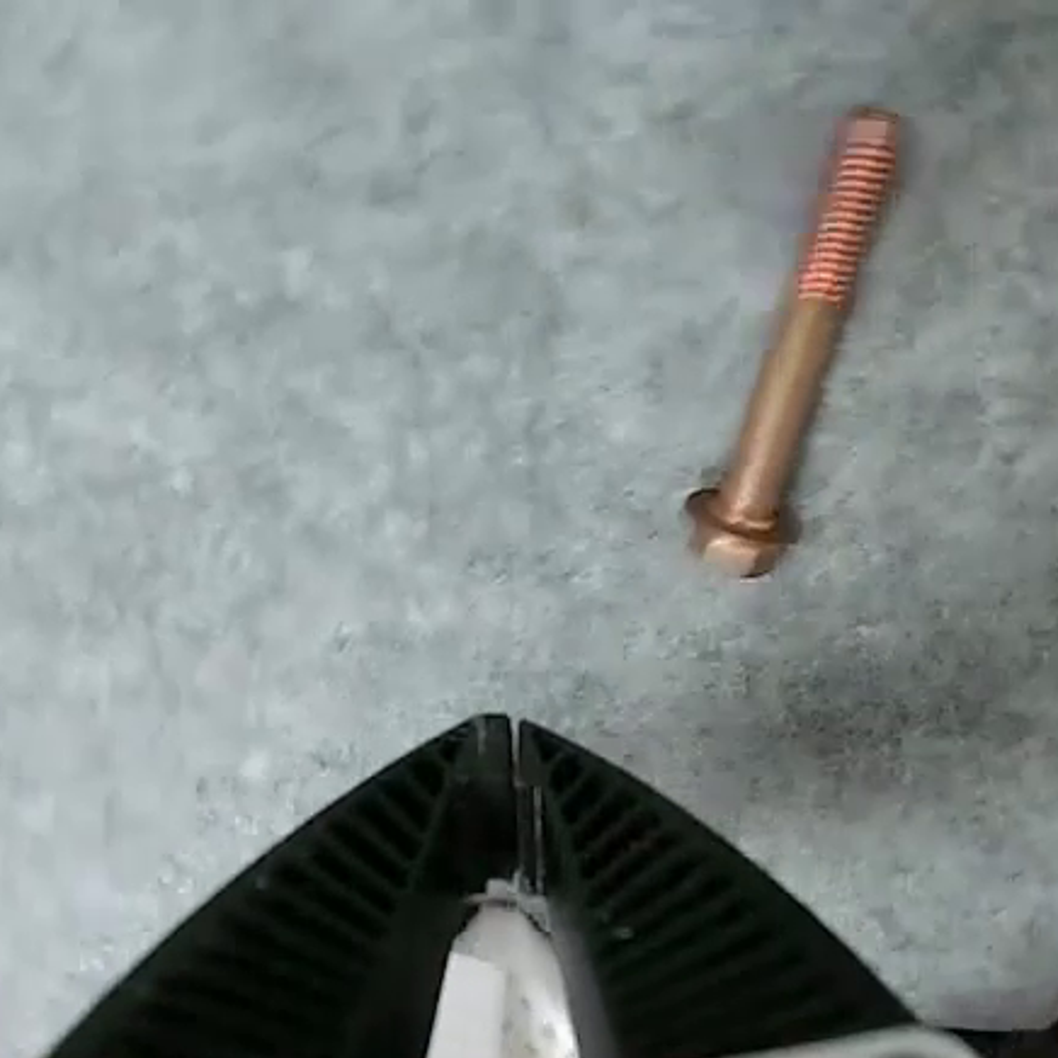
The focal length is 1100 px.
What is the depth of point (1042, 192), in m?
0.17
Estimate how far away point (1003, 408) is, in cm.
18.7
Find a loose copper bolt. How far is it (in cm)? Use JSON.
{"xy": [792, 353], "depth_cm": 17.9}
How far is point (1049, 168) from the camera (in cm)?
16.6
